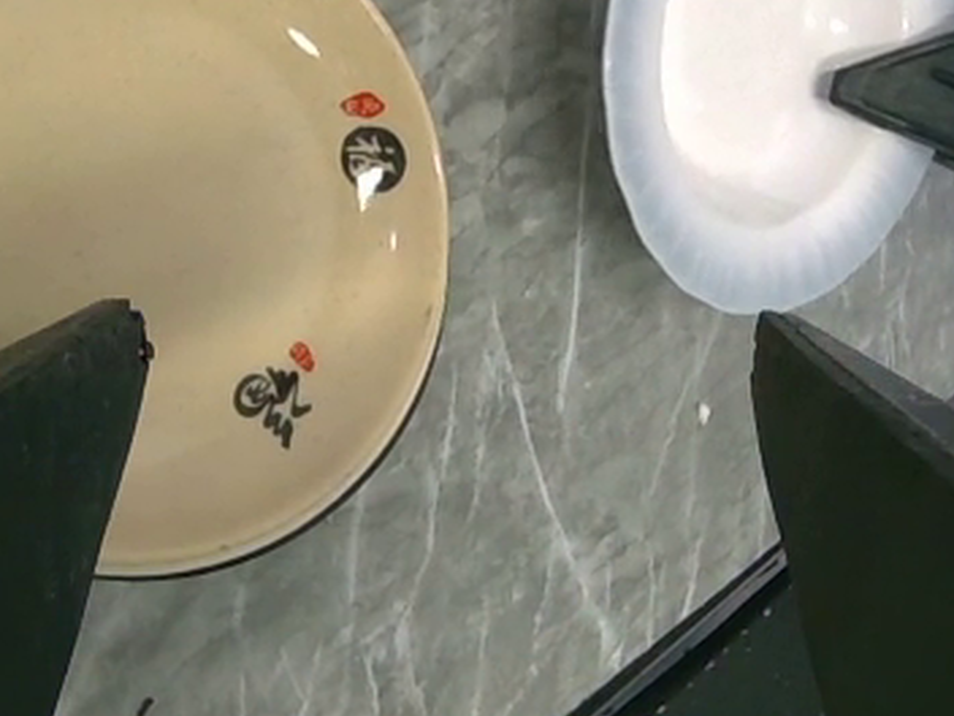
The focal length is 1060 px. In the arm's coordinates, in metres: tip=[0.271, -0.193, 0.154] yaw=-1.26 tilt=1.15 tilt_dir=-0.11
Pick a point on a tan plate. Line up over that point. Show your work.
Tan plate: pixel (112, 212)
Spot straight below the gripper: (65, 317)
Error right in the image: about 0.001 m
Error up in the image: about 0.024 m
Image right, in the arm's axes = (cos(yaw), sin(yaw)) = (cos(-1.26), sin(-1.26)) = (0.306, -0.952)
Image up, in the arm's axes = (-sin(yaw), cos(yaw)) = (0.952, 0.306)
Move = error right * image right + error up * image up = 0.001 * (0.306, -0.952) + 0.024 * (0.952, 0.306) = (0.023, 0.006) m
Goal = tip + move = (0.271, -0.193) + (0.023, 0.006) = (0.294, -0.187) m
Distance to move = sqrt(0.023^2 + 0.006^2) = 0.024 m
Lined up already (within 0.02 m)? 0.024 >= 0.02, so no
